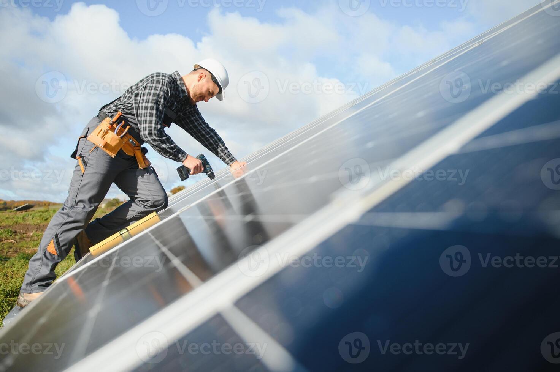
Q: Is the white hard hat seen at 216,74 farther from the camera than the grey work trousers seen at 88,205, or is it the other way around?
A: The white hard hat
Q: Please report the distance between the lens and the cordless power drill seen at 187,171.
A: Roughly 2.21 meters
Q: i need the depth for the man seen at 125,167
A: Roughly 2.09 meters
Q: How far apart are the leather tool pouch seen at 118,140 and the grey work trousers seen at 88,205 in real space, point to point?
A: Roughly 0.36 meters
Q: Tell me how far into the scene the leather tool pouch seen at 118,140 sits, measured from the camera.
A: Roughly 1.94 meters
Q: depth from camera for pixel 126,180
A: Roughly 2.17 meters
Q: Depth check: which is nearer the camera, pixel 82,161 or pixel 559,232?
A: Pixel 559,232
